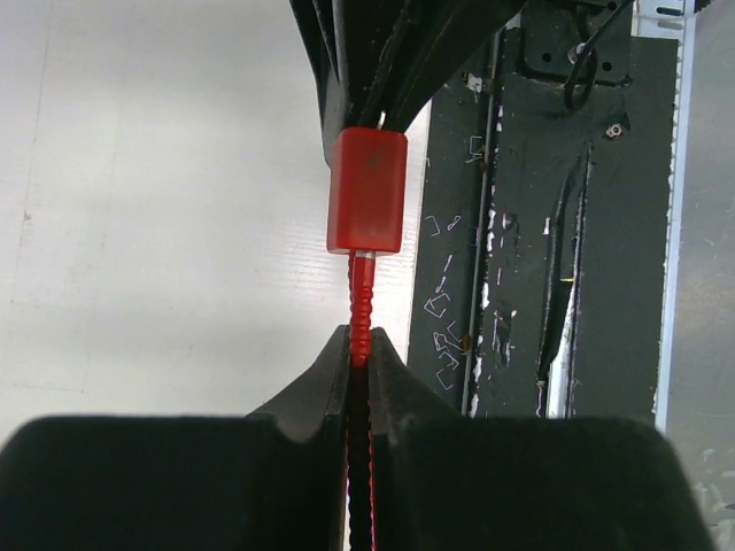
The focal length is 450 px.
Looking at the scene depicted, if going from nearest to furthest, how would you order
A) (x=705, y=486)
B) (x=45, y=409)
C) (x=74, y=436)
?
(x=74, y=436), (x=45, y=409), (x=705, y=486)

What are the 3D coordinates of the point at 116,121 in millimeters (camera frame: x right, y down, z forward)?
(-155, -98, 270)

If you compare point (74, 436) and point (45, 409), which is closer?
point (74, 436)

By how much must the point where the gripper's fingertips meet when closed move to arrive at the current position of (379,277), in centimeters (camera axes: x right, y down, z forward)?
(1.0, -2.1, 13.0)

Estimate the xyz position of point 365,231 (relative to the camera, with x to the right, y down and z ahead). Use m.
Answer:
(-0.001, -0.012, 0.110)

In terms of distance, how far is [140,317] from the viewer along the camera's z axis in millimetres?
268

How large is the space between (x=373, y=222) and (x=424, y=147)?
0.190 meters

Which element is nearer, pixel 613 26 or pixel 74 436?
pixel 74 436

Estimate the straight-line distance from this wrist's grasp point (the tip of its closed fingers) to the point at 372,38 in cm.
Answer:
8.9

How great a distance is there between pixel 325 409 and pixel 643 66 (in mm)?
326

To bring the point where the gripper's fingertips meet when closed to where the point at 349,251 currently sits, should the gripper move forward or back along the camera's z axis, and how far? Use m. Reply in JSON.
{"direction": "back", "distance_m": 0.036}

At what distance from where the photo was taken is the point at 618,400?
0.926 feet

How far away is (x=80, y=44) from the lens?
27.0 centimetres

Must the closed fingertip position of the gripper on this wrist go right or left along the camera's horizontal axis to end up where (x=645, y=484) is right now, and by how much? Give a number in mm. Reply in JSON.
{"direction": "right", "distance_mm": 23}

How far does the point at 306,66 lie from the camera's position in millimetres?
279

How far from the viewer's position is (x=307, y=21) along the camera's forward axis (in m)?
0.132

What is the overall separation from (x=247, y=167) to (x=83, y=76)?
0.114 meters

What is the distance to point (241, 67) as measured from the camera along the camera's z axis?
0.276m

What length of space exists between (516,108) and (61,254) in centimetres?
29.6

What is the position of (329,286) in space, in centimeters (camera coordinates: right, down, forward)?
(-2.5, 0.3, 27.6)

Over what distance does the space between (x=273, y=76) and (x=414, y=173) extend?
0.350 feet

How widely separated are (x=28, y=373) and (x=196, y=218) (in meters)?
0.135

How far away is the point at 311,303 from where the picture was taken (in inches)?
10.84

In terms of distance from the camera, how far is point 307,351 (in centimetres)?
27.4

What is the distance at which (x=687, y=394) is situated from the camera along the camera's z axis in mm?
287

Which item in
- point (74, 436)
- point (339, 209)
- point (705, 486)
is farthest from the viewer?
point (705, 486)

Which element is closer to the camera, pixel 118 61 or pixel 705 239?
pixel 118 61
